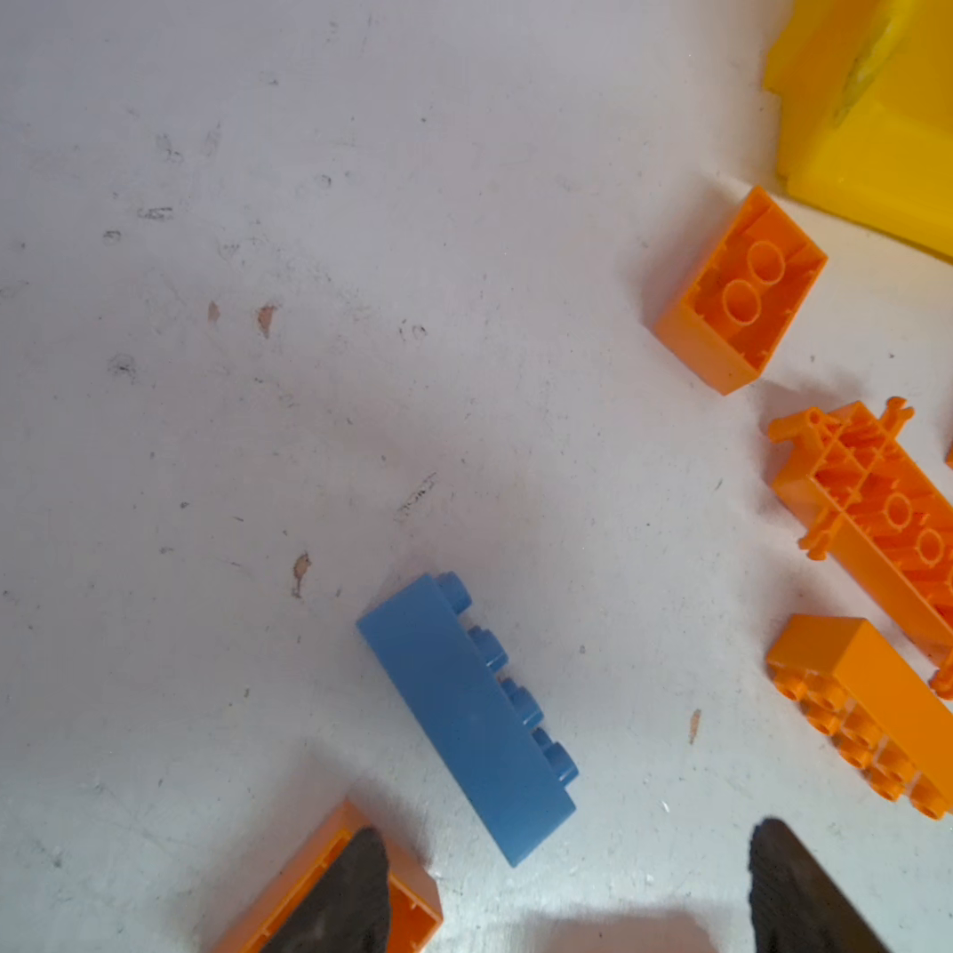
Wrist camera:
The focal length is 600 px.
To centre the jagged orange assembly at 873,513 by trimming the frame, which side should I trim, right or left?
Left.
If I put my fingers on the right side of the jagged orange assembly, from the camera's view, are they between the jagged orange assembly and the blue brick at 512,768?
No.
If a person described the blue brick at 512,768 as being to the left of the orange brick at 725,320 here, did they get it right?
Yes.
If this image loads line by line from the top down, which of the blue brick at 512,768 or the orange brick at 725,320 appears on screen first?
The orange brick.
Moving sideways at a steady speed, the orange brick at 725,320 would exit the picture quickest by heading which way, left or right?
Right.
